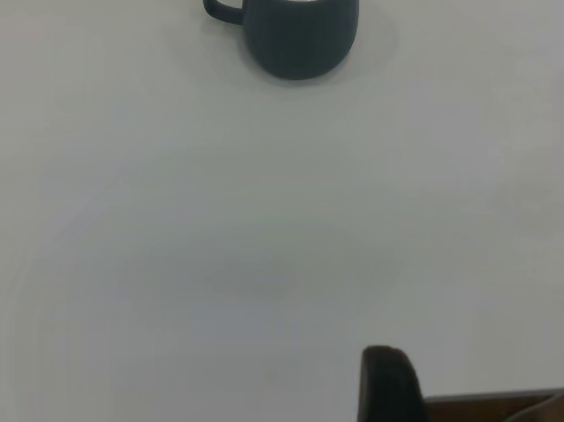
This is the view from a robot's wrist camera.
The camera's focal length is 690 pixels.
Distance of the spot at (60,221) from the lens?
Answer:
Approximately 51.2 centimetres.
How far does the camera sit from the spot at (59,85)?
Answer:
Estimated at 56.9 centimetres.
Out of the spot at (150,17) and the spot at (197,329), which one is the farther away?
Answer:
The spot at (150,17) is more distant.
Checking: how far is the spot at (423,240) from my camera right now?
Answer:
About 50.9 centimetres.
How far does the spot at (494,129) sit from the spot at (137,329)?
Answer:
About 31.4 centimetres, straight-line.
